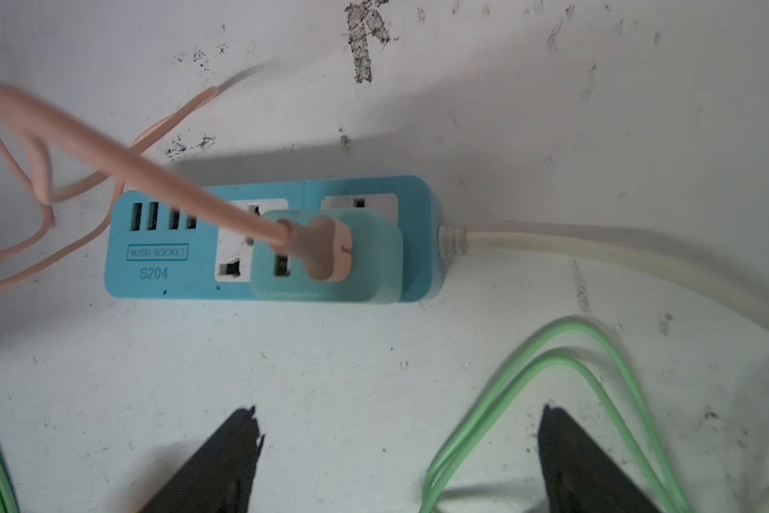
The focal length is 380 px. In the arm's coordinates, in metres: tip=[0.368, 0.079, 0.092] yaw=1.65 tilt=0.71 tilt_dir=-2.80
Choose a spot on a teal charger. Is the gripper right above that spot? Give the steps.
Teal charger: pixel (365, 263)
Where the gripper would land: (441, 371)
Gap right in the image: about -0.011 m
Gap up in the image: about 0.039 m
Image right, in the arm's axes = (cos(yaw), sin(yaw)) = (cos(1.65), sin(1.65)) = (-0.079, 0.997)
Image up, in the arm's axes = (-sin(yaw), cos(yaw)) = (-0.997, -0.079)
Move = gap right * image right + gap up * image up = -0.011 * (-0.079, 0.997) + 0.039 * (-0.997, -0.079) = (-0.038, -0.014) m
Target = tip + move = (0.368, 0.079) + (-0.038, -0.014) = (0.330, 0.065) m
Length of the move = sqrt((-0.038)^2 + (-0.014)^2) = 0.040 m
Lined up (within 0.02 m)? 0.040 >= 0.02, so no
